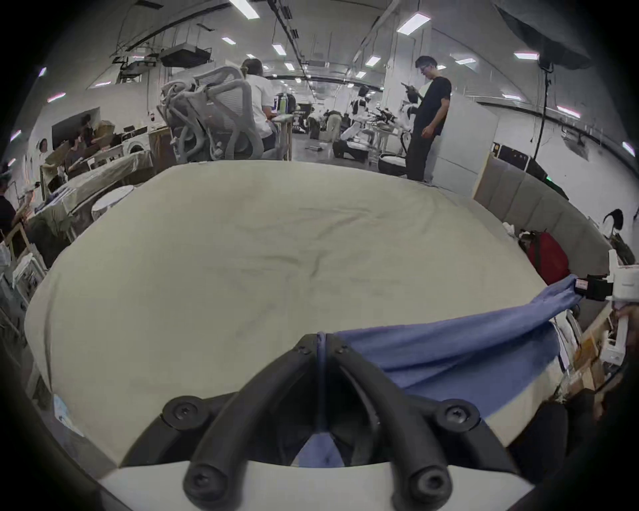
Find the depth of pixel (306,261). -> approximately 0.336 m
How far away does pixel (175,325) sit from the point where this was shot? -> approximately 0.204 m
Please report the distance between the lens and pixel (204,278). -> approximately 0.274 m
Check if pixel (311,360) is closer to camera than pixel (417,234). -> yep
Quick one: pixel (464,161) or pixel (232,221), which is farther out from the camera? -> pixel (464,161)
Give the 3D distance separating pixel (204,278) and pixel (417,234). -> approximately 0.508 m
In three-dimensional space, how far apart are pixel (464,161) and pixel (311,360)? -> approximately 3.713 m
